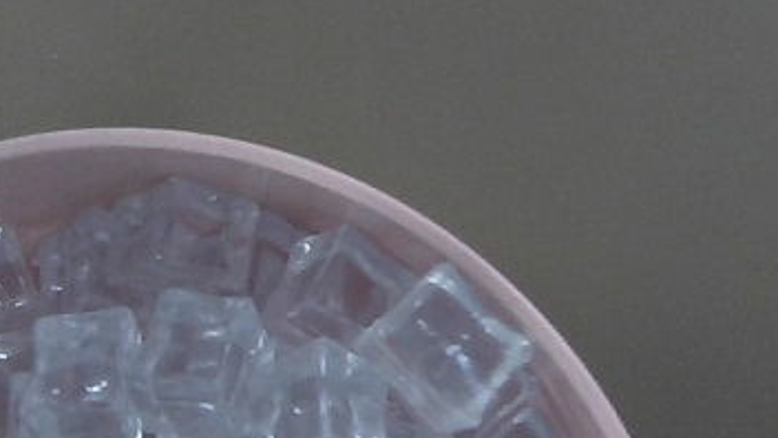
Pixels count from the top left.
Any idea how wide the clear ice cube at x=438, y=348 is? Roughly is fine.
~24 mm.
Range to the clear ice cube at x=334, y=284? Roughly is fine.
~205 mm.
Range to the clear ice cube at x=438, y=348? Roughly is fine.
~187 mm.
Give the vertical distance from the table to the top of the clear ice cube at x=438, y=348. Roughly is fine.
~91 mm.
